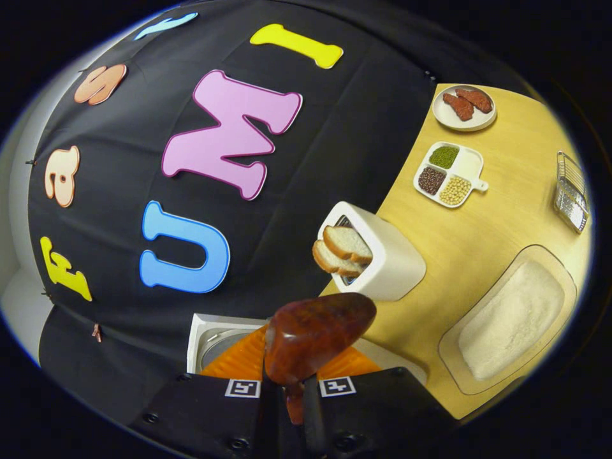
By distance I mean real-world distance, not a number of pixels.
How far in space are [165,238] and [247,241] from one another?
0.813ft

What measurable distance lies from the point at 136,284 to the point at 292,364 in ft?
2.28

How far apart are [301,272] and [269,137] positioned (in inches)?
18.90

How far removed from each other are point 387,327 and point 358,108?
687 millimetres

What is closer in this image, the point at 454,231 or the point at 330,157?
the point at 454,231

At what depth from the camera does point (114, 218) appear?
16.02 inches

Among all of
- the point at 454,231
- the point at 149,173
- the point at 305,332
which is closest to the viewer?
the point at 305,332

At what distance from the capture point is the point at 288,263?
2.090 feet

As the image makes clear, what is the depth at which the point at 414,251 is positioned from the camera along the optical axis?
0.40 metres

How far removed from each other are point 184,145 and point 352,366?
1.905 ft

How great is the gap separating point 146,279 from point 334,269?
57.0 cm

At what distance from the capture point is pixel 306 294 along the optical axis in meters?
0.70

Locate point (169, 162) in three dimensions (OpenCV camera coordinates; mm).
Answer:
(-354, -207, 422)

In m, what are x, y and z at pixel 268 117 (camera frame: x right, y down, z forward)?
(-0.090, -0.336, 0.457)

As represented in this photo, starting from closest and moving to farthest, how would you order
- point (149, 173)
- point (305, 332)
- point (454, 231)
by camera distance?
point (305, 332), point (454, 231), point (149, 173)

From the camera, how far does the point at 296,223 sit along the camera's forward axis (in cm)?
59.5

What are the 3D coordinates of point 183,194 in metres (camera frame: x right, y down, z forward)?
(-0.324, -0.111, 0.469)

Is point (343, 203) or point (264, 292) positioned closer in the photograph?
point (343, 203)

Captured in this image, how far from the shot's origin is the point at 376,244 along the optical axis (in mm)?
334

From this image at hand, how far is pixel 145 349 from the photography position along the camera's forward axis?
0.45 meters

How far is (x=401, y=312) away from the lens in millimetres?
396

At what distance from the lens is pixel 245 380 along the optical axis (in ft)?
0.20
